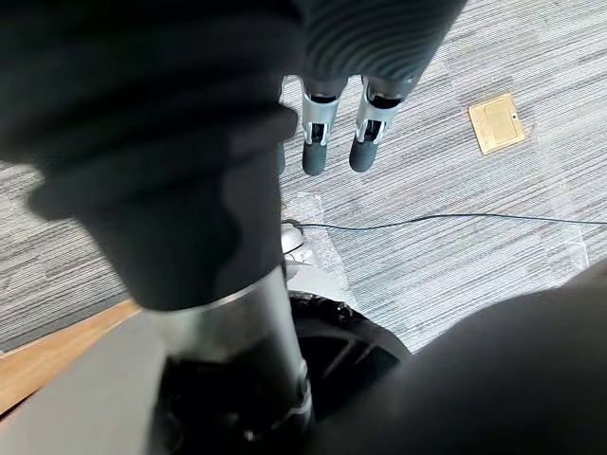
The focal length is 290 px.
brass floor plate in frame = YES
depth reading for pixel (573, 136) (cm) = 71
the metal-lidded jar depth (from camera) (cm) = not in this picture
